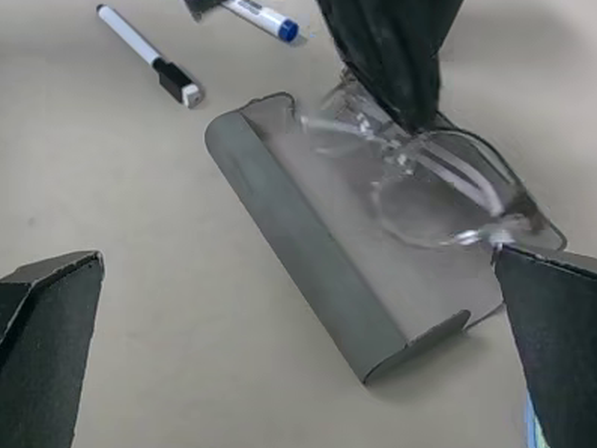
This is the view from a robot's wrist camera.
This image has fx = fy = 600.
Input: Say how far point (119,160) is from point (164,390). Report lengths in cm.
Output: 12.6 centimeters
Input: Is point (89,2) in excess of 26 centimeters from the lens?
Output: yep
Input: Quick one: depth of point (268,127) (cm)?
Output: 32.4 centimeters
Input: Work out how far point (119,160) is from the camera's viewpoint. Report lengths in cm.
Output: 30.6 centimeters
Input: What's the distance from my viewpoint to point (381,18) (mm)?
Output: 210 millimeters
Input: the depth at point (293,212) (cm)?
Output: 28.9 centimeters
